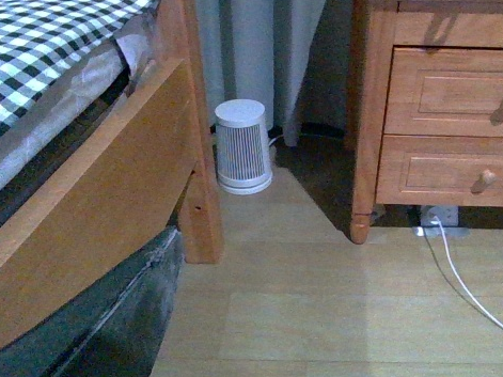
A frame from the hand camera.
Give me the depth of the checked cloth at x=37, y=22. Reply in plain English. About 369 millimeters.
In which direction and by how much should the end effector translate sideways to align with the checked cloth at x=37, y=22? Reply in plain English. I'd say 249 millimeters left.
